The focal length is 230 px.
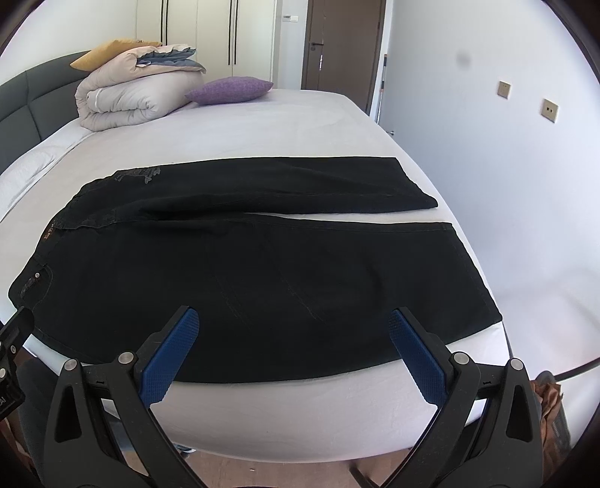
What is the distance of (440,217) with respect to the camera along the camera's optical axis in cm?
36.4

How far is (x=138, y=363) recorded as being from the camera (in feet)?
0.201

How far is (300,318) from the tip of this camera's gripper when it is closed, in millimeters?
104

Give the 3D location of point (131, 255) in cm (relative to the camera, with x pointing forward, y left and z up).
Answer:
(25.9, 23.2, -1.6)

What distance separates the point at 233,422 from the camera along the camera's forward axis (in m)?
0.158

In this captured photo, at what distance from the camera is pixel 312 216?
337 millimetres

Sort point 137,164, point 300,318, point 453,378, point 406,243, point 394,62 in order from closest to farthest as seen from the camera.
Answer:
point 453,378 < point 300,318 < point 406,243 < point 137,164 < point 394,62

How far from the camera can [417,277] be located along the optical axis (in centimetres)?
26.6

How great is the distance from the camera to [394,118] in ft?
6.811

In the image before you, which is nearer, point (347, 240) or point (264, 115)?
point (347, 240)

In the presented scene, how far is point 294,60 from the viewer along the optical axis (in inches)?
82.53

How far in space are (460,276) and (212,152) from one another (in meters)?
0.563

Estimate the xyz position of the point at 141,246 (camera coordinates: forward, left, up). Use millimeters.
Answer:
(271, 220, -3)

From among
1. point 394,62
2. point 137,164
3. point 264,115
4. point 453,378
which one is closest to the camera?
point 453,378

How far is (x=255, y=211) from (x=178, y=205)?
11.9 cm

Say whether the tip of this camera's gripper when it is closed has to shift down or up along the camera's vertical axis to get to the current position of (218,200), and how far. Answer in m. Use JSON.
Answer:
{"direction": "up", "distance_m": 0.099}

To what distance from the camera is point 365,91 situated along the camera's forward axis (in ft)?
7.726

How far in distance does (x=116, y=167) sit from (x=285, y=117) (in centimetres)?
56.9

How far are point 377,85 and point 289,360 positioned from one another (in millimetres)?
3039

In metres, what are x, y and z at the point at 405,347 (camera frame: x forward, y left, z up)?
(0.091, -0.048, -0.047)

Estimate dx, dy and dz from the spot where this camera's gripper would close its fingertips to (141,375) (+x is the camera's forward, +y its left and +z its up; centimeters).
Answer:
(-7.3, 5.6, -0.9)

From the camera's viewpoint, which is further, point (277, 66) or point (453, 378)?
point (277, 66)

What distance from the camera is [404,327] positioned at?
9.4cm

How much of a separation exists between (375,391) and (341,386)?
0.037 metres

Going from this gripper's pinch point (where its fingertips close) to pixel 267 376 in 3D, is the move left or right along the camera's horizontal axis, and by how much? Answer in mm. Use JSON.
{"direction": "left", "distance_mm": 31}

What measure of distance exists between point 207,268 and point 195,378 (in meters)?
0.127
